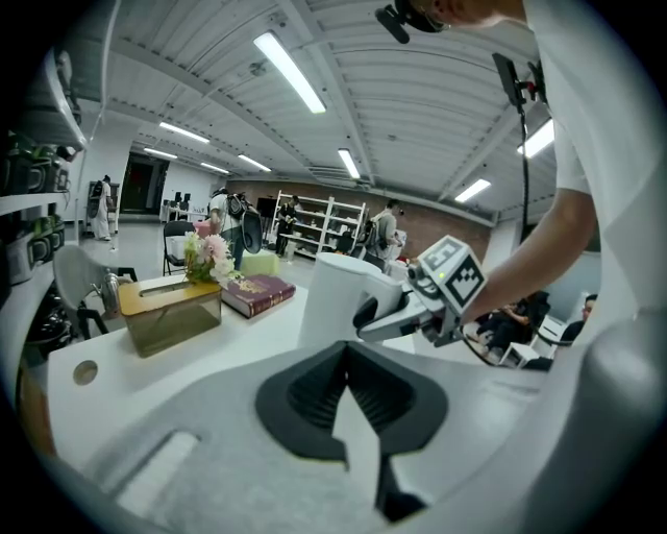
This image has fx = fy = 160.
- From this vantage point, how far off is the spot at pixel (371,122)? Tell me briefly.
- Somewhere near 1.96 m.
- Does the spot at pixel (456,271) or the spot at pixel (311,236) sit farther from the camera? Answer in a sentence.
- The spot at pixel (311,236) sits farther back.
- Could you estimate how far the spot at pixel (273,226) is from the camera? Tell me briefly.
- About 4.53 m.
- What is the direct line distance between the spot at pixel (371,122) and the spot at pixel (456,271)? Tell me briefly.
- 2.90 m
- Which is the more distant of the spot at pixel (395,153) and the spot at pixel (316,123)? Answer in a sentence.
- The spot at pixel (395,153) is deeper.
